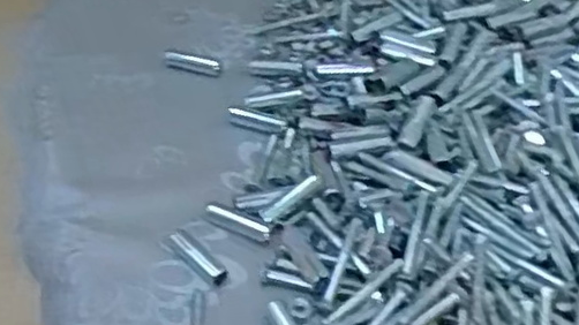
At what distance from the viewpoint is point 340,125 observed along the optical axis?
0.495 metres

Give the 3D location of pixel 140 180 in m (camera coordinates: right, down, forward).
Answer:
(-0.090, 0.011, 0.462)

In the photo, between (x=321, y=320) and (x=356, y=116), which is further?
(x=356, y=116)

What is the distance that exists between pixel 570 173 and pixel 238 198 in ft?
0.632

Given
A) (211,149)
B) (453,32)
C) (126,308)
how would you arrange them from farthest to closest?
(453,32) > (211,149) > (126,308)

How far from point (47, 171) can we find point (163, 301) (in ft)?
0.419

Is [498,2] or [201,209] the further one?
[498,2]

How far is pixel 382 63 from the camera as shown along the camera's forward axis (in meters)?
0.535

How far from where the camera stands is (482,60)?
0.540 metres

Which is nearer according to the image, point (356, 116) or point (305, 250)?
point (305, 250)

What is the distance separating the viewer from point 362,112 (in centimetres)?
49.9

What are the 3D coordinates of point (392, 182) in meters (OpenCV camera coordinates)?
(0.060, 0.012, 0.453)

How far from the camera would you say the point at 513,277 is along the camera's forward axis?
0.420m

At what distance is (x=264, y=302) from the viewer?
0.412m

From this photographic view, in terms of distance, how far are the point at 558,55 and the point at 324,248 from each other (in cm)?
24.9

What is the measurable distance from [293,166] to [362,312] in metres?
0.118

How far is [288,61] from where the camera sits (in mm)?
555

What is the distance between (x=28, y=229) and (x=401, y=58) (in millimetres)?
270

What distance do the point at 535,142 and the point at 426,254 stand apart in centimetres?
10.4

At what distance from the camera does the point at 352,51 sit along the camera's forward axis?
0.545m

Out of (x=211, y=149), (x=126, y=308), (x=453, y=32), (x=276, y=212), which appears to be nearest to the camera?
(x=126, y=308)

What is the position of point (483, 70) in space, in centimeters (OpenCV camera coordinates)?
(13.2, -6.2, 52.9)

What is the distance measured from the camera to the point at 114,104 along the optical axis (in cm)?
52.0
